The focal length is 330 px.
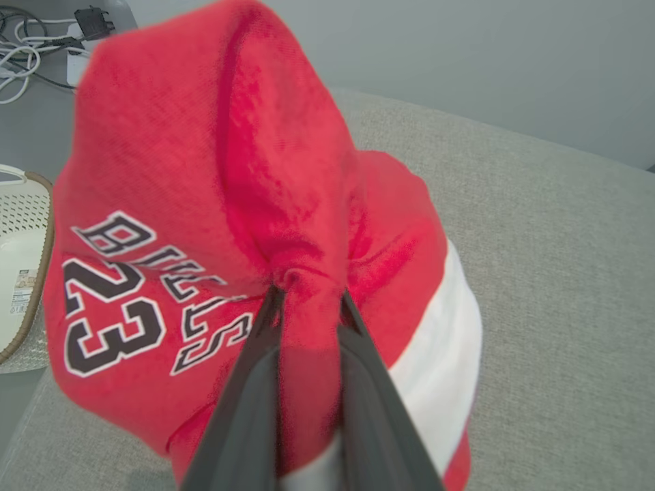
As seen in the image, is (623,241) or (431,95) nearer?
(623,241)

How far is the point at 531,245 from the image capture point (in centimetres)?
23.6

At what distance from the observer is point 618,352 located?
201 millimetres

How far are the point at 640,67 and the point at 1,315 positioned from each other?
3.372 ft

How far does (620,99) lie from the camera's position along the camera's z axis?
480mm

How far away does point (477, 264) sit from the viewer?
224mm

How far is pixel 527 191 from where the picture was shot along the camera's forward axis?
0.265 meters

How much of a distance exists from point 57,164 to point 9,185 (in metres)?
0.197

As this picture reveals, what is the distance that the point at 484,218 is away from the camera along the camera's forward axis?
24.5cm

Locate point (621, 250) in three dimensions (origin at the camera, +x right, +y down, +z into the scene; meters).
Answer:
(0.212, 0.004, 0.241)

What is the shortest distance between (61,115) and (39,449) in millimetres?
853

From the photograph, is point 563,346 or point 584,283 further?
point 584,283

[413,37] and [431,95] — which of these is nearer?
[413,37]

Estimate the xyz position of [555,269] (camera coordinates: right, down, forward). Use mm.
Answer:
(153, 16, 228)

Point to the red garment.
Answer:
(186, 170)

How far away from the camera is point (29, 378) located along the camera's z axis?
19.33 inches

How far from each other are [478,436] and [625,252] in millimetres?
178

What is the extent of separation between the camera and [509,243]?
235 millimetres
